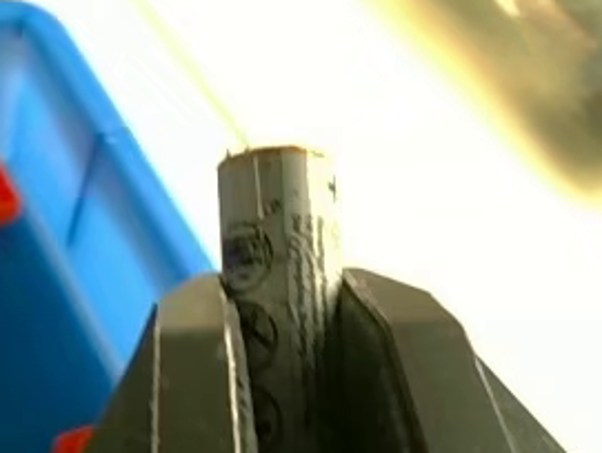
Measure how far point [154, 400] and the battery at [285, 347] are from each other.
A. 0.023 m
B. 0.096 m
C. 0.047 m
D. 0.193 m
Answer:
A.
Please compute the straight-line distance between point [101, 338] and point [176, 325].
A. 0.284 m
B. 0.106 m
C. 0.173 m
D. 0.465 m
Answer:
C.
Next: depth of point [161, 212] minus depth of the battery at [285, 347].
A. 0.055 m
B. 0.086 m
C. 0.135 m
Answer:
C.
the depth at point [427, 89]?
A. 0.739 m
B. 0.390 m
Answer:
B.
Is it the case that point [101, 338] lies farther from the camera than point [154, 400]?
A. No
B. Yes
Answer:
B.
